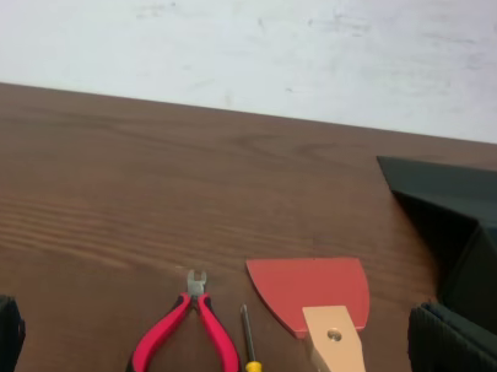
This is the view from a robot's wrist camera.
Question: how far is the orange scraper located at 314,294 in front of gripper along the direction its pointing
I need it in centimetres.
Answer: 16.5 centimeters

Question: If the gripper were to line up with the orange scraper located at 314,294, would it shift left or right?
Answer: Right

